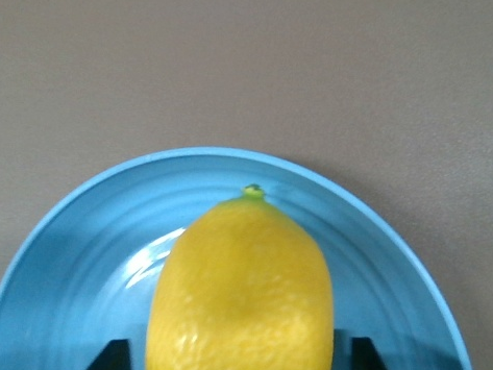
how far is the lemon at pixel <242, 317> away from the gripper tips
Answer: 5.7 centimeters
